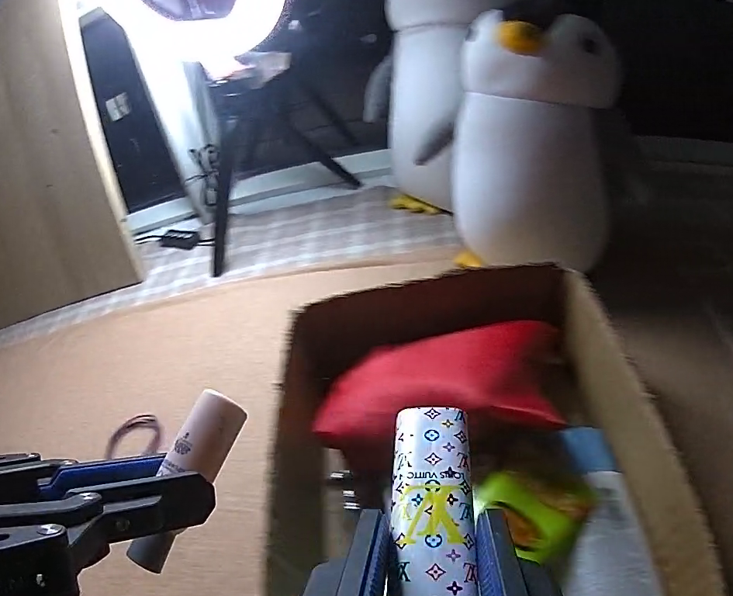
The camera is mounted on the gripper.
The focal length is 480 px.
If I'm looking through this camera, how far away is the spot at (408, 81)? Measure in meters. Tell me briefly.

The spot at (408, 81) appears at a camera distance of 0.398 m.

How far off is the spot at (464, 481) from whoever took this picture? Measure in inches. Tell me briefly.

The spot at (464, 481) is at a depth of 4.6 in.

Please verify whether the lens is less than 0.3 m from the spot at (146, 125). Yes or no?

No

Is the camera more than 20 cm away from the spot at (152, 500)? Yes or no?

No

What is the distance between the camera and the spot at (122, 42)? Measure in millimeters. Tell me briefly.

The range from the camera to the spot at (122, 42) is 462 mm.

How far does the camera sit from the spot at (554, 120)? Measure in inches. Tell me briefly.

The camera is separated from the spot at (554, 120) by 10.4 in.

